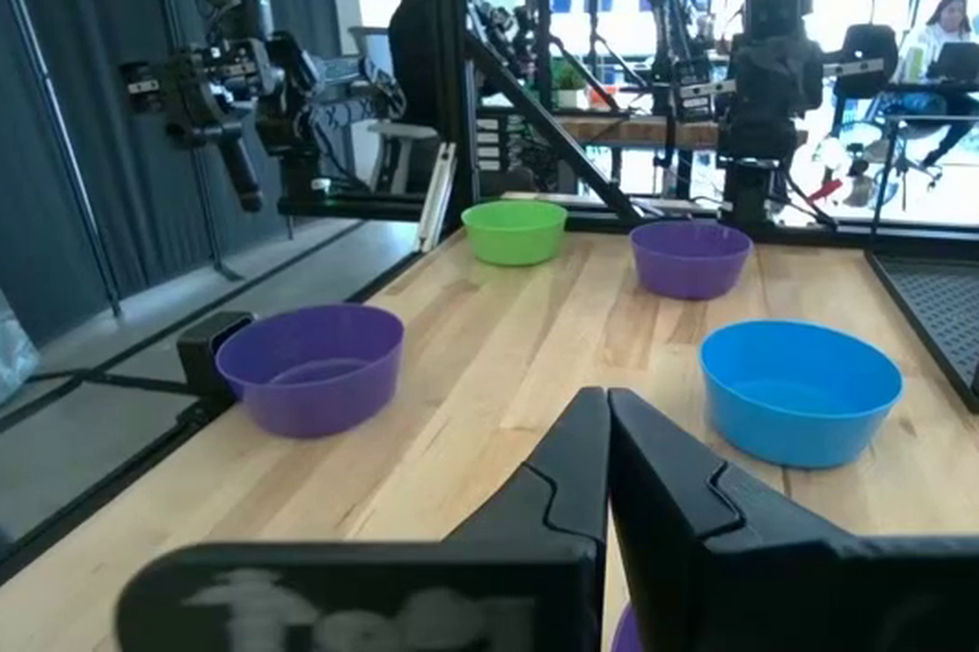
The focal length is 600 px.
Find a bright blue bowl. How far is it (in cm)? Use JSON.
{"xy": [803, 384], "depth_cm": 41.7}
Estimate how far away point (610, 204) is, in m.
0.750
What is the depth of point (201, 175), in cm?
289.6
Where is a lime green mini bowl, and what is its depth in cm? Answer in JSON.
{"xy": [520, 241], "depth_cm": 63.9}
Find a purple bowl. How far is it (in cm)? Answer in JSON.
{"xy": [309, 364], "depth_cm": 44.8}
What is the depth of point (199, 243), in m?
2.942
